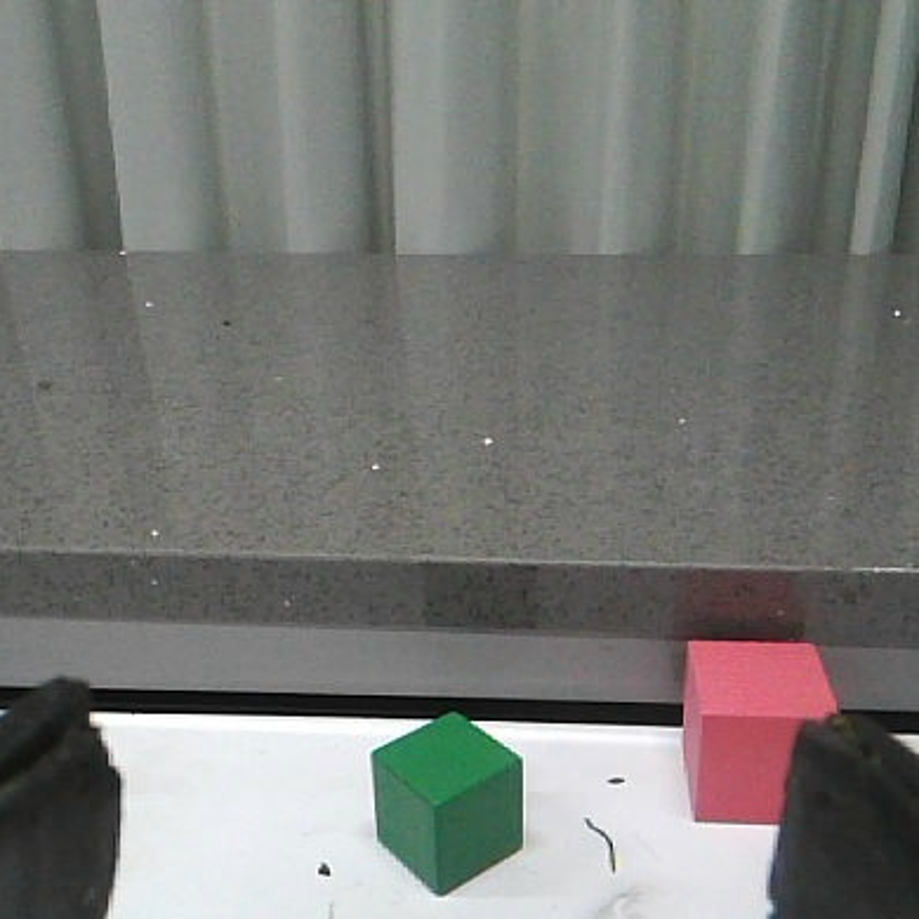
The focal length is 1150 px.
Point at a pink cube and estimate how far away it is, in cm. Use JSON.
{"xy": [752, 689], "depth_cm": 52.1}
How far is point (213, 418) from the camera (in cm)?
74.2
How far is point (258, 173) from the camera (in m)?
1.157
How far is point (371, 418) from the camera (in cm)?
73.8
